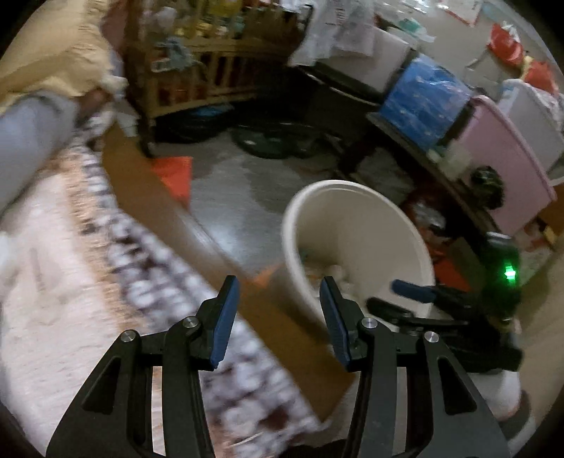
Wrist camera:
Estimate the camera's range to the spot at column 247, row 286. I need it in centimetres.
I'd estimate 21.0 centimetres.

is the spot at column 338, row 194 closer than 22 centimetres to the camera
no

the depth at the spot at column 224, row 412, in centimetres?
That's 12.6 centimetres.

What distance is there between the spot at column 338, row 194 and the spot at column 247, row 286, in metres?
Looks like 0.232 metres.

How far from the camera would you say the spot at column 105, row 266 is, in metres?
It's 0.161 metres away.

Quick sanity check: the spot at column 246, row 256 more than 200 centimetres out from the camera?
no

